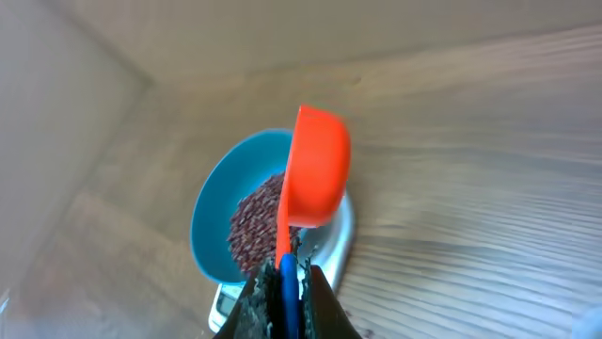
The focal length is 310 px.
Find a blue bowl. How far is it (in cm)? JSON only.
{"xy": [256, 159], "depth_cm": 38.0}
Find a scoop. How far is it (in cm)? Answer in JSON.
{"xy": [316, 174], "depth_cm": 12.6}
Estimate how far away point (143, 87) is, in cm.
98.2
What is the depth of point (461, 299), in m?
0.265
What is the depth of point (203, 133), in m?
0.643
